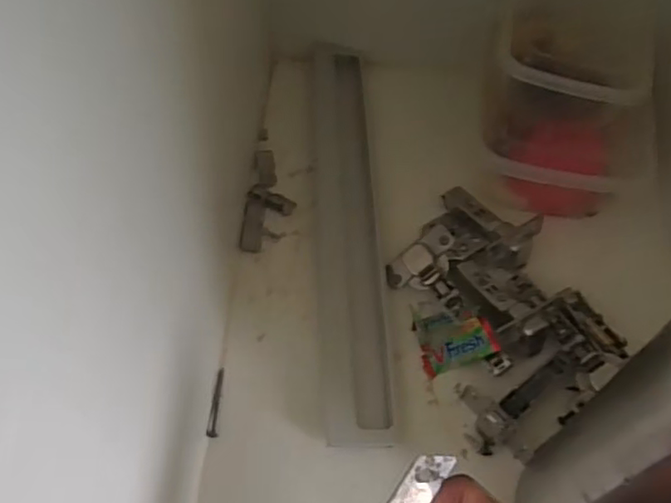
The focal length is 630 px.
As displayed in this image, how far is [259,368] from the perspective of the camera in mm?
456

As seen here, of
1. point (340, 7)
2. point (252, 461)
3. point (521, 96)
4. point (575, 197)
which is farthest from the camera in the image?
point (340, 7)

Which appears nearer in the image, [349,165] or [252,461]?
[252,461]

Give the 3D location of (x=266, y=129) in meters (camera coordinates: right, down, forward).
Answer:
(-0.063, -0.113, 0.584)

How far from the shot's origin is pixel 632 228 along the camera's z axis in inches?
20.76

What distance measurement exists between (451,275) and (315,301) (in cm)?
10.6

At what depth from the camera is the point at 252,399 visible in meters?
0.442

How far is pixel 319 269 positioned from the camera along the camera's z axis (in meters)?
0.488

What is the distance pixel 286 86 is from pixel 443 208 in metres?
0.202

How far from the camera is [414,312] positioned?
467 millimetres

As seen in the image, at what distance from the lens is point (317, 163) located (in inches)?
21.63

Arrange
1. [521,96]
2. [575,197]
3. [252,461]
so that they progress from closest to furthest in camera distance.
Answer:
1. [252,461]
2. [521,96]
3. [575,197]

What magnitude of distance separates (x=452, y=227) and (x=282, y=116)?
0.637ft

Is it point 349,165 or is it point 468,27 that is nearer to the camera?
point 349,165

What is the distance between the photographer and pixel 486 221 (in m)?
0.507

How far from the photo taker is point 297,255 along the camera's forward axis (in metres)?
0.511

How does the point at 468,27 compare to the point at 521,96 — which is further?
the point at 468,27

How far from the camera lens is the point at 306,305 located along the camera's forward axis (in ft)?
1.609

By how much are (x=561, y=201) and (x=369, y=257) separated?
17.6 centimetres

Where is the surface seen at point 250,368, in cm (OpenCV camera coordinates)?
(-6.1, 8.4, 45.4)

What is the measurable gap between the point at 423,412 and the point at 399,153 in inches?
9.44

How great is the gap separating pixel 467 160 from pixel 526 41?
0.380ft

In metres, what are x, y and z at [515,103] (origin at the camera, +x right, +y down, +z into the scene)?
(0.139, -0.114, 0.482)
